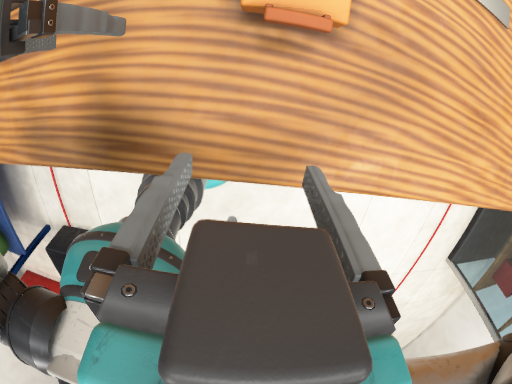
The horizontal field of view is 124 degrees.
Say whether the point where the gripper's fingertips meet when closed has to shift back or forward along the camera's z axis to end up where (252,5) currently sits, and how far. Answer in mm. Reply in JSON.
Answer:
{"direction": "forward", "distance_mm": 57}

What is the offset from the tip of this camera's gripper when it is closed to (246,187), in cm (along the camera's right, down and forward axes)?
(-4.8, -0.9, 114.4)

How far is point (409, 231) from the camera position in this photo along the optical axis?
1.54 meters

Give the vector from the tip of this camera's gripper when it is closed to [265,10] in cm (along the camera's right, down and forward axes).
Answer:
(1.6, -18.3, 3.9)

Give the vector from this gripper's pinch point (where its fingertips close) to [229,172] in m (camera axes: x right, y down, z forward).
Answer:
(-0.039, -0.017, 0.227)

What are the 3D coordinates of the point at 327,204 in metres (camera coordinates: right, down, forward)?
(0.039, 0.007, 0.124)

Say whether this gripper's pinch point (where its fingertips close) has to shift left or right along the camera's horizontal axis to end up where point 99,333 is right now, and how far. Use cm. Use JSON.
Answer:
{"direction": "left", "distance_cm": 3.1}

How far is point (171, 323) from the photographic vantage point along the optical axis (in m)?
0.03

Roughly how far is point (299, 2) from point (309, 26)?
0.05m

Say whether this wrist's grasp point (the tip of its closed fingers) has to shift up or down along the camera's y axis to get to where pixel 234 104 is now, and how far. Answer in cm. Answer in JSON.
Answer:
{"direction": "up", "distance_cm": 11.4}

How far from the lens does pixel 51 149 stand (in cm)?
35.2

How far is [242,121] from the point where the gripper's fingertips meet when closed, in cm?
20.4

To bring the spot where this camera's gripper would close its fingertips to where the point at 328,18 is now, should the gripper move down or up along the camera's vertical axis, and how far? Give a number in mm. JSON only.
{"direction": "up", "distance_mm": 181}

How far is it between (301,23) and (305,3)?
0.05 meters

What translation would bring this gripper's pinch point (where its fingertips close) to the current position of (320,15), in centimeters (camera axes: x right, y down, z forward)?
(8.6, -20.4, 6.2)

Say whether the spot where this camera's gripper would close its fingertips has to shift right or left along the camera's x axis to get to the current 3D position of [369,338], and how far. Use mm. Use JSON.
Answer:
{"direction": "right", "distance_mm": 35}

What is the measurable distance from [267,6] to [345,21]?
103 millimetres

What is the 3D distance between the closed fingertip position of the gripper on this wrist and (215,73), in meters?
0.22

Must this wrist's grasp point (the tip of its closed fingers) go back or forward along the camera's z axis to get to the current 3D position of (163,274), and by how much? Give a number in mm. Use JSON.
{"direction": "back", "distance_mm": 108}

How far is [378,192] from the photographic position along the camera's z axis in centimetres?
42.4
